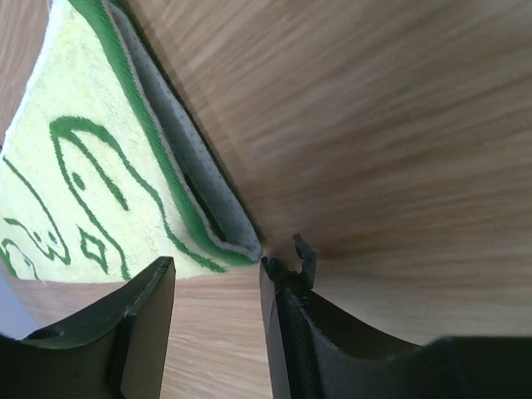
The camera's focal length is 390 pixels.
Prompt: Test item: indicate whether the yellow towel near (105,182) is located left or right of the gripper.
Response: Left

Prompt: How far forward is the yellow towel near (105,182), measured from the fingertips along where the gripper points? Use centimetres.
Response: Approximately 5.8 cm

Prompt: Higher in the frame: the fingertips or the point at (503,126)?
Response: The point at (503,126)

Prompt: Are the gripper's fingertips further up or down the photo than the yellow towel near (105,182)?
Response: Down

